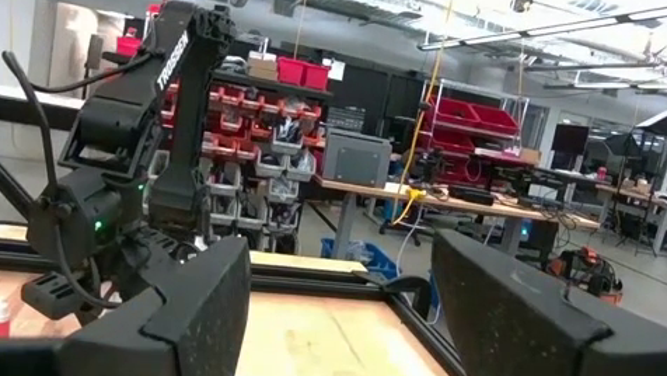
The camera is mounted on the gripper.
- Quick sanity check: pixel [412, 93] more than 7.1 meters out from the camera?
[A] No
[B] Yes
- A
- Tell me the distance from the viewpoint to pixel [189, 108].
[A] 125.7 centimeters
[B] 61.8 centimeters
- B
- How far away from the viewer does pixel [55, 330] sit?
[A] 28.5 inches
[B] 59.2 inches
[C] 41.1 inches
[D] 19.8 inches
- D
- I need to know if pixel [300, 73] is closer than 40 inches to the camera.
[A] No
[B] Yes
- A
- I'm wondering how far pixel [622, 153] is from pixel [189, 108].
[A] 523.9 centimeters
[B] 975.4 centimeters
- A
